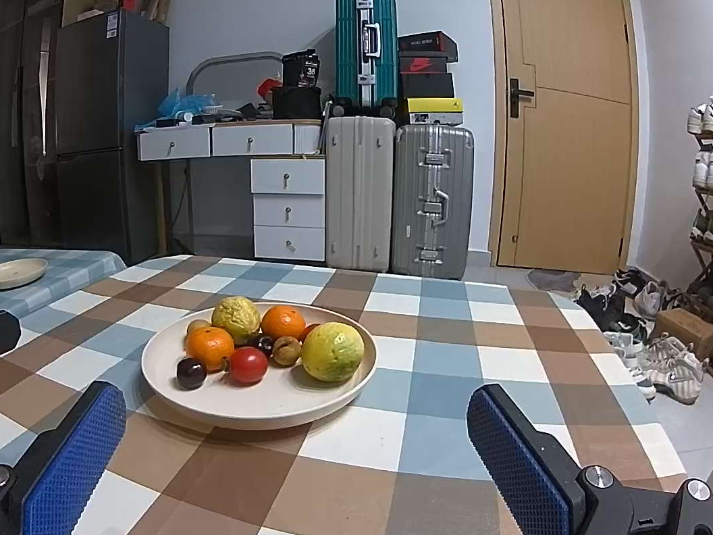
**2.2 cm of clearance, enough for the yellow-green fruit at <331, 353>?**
No.

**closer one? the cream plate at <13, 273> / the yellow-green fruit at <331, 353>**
The yellow-green fruit.

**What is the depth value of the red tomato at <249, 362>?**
32.2 cm.

